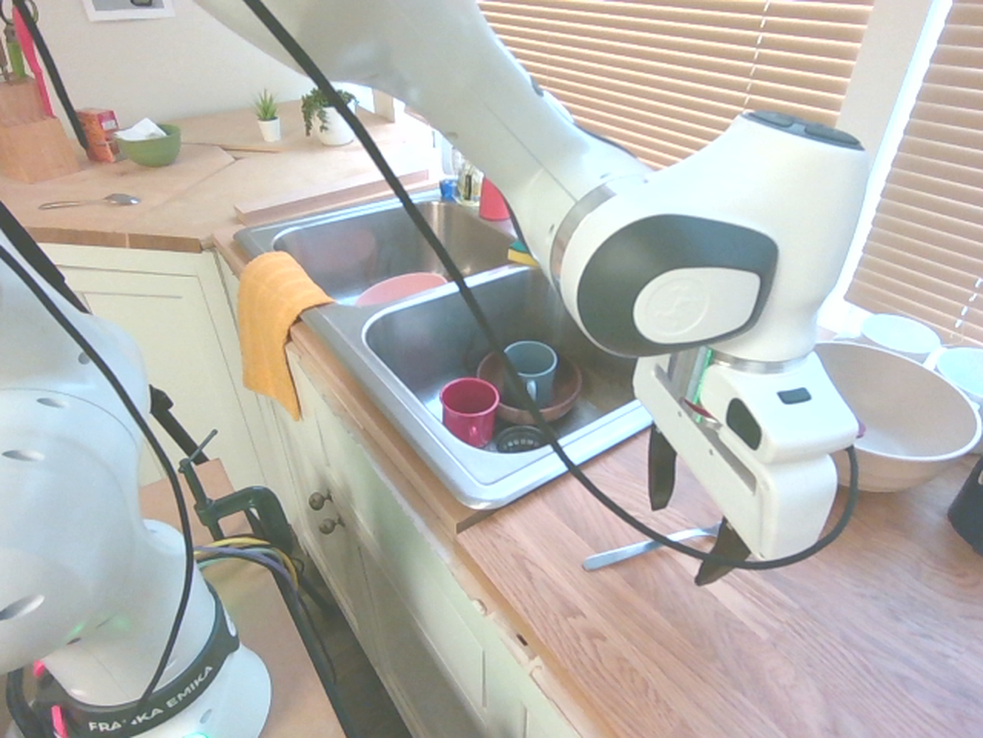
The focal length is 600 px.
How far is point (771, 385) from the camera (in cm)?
37.0
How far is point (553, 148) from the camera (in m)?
0.383
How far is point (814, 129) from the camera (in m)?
0.307
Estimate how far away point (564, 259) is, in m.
0.338
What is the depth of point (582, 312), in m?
0.326
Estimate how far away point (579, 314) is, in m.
0.329
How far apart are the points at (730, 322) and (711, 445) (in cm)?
13.5
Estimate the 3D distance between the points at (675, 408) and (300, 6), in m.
0.371
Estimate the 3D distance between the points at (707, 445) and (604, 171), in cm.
20.9
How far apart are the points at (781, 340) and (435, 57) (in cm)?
25.3
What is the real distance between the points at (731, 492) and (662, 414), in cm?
9.6
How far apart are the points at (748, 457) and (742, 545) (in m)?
0.104
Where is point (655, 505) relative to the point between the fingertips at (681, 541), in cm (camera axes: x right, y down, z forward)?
-1.6, -2.6, 2.7
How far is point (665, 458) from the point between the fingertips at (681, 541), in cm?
7.5
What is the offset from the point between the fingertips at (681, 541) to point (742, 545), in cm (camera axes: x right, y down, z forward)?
1.9, -2.2, -8.3
